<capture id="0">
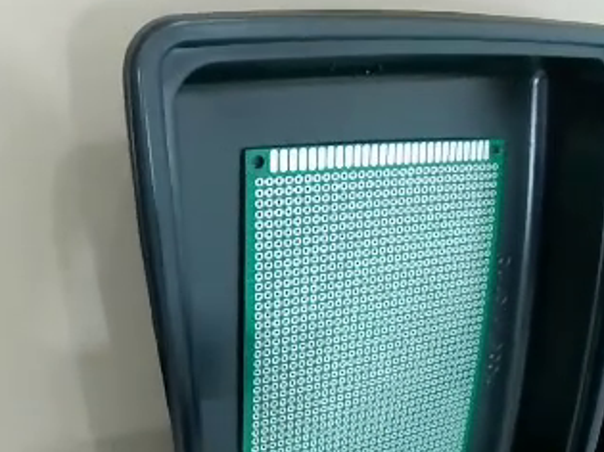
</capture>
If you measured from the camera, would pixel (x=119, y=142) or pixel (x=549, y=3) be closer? pixel (x=119, y=142)
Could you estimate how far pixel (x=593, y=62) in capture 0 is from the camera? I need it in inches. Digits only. 6.7
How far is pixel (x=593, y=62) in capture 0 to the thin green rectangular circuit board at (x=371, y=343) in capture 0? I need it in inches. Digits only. 3.8
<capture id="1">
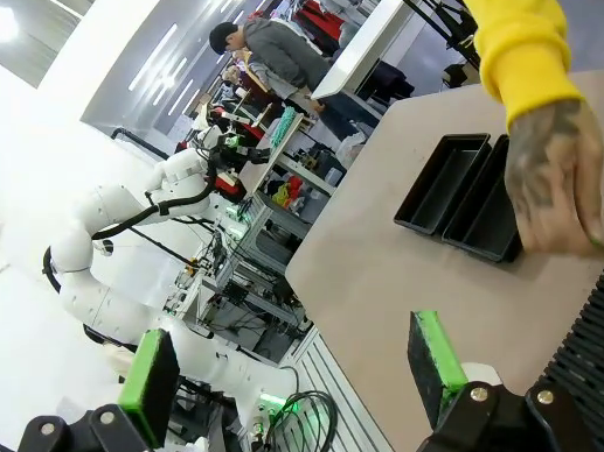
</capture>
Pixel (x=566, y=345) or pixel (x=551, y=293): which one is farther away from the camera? pixel (x=551, y=293)
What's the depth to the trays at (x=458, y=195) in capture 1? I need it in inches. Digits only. 24.1
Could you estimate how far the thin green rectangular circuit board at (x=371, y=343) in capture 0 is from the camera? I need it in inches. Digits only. 7.2
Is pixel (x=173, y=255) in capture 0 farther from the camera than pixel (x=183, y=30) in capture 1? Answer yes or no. no
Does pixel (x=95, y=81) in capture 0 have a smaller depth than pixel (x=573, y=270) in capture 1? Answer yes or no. yes
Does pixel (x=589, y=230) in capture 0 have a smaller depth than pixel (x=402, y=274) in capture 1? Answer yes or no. yes
